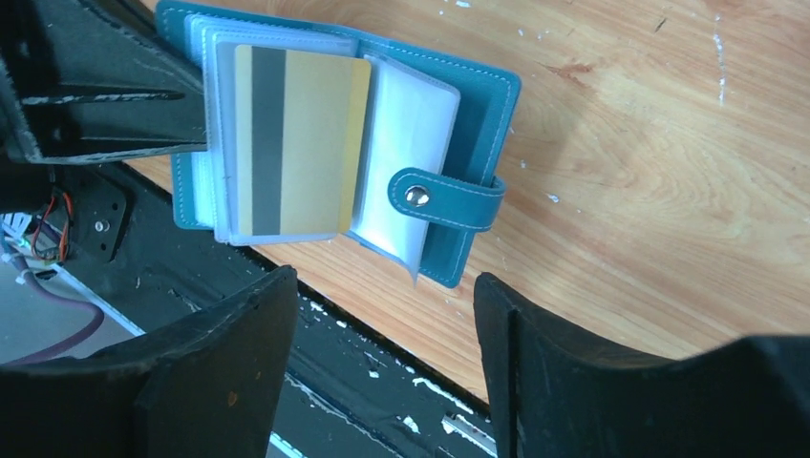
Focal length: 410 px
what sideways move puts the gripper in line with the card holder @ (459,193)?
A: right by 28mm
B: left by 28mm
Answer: A: right by 28mm
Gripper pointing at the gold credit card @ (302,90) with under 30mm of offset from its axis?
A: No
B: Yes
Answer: A: No
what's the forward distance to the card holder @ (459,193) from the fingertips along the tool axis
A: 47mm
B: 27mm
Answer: B: 27mm
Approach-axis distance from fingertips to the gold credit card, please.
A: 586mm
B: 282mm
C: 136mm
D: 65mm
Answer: D: 65mm
